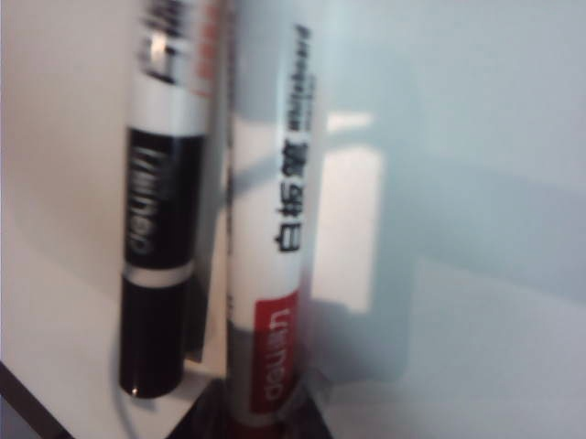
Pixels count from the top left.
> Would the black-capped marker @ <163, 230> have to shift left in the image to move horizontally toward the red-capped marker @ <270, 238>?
No.
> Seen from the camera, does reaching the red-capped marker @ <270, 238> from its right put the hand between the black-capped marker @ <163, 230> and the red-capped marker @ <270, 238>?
No.
